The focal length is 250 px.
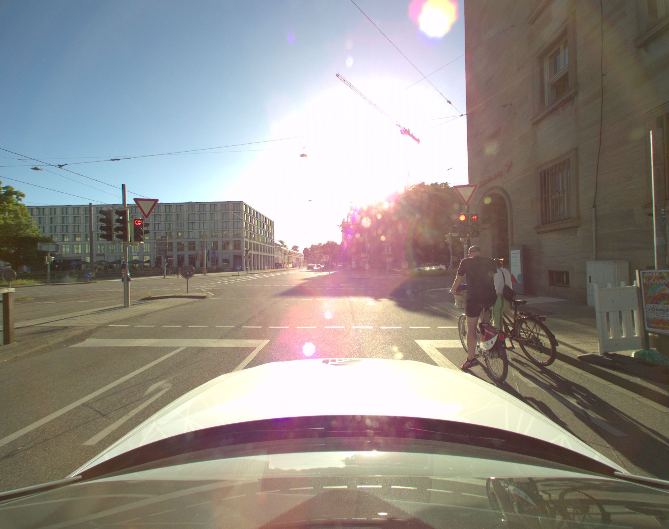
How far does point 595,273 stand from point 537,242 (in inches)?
107

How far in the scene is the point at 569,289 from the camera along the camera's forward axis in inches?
323

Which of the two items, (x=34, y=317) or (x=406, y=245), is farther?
(x=406, y=245)

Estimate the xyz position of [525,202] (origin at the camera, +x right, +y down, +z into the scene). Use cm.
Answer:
(750, -242, 1009)

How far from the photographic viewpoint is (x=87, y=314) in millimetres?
7775

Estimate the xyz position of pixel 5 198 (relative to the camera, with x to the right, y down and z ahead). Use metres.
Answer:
(-53.81, -10.28, 40.37)

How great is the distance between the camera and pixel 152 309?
8721 millimetres

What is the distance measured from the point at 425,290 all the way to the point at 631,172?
895cm

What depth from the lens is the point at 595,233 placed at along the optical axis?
7322 millimetres

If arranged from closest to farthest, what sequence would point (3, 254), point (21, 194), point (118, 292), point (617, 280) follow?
1. point (617, 280)
2. point (118, 292)
3. point (3, 254)
4. point (21, 194)

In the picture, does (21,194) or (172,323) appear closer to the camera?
(172,323)

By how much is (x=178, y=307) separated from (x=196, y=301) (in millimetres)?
1305

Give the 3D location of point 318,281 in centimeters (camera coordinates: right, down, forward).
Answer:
(-180, 160, 2204)

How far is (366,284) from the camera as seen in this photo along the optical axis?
1858 centimetres

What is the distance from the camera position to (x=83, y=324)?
6.57m

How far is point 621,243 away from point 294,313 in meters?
9.26

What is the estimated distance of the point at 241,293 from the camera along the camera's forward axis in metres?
13.5

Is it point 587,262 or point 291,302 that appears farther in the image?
point 291,302

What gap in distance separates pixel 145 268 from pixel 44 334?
8925cm

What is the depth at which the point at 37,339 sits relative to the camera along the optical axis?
5.06 metres

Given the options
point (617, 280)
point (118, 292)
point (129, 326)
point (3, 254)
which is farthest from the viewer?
point (3, 254)

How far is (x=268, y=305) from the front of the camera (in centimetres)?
964

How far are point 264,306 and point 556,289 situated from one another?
1035 cm
